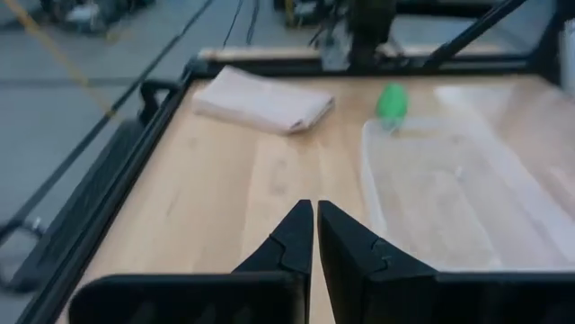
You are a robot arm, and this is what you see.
hmm, the pinkish-tan flat packet... left of my hand or right? Answer: left
Looking down the gripper's axis, how far ahead of the tips is the pinkish-tan flat packet? Give it in mm. Just the number. Answer: 437
